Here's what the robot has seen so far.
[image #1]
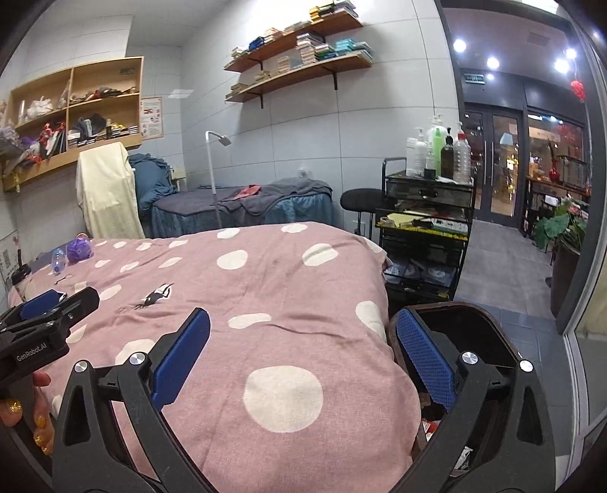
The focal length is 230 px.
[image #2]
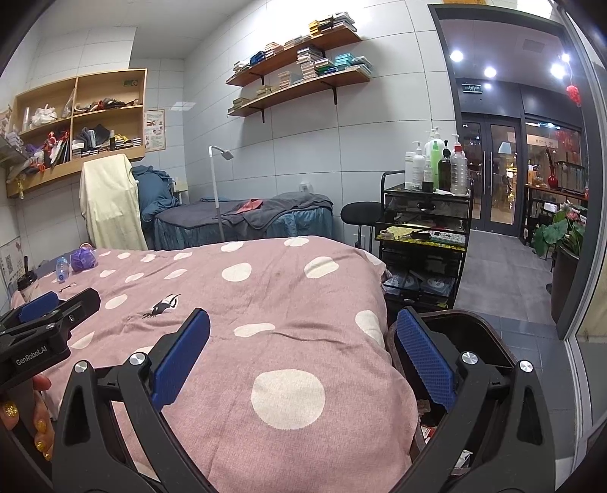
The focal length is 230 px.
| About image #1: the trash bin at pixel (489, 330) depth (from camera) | 293 mm |
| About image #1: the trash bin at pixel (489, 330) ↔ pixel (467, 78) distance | 4320 mm |
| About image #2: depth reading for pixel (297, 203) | 1271 mm |
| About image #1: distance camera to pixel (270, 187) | 1146 mm |
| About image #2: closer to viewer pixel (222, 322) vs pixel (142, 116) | pixel (222, 322) |
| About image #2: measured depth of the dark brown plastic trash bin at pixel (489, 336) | 293 mm |
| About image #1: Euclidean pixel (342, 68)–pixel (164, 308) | 1490 mm |
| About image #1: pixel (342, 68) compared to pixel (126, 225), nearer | pixel (342, 68) |
